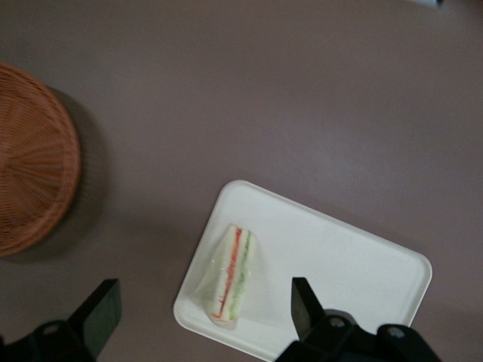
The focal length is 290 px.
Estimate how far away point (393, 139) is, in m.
0.49
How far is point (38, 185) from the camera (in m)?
0.47
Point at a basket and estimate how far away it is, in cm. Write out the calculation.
Position in the image: (39, 141)
Edges: (40, 83), (40, 239)
Span in pixels = 239 − 83 = 156 px
Actual span ≈ 23.4 cm
Distance from the camera = focal length × actual span ÷ span in pixels = 290 × 23.4 ÷ 156 = 43.5 cm
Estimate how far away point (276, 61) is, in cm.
48.5
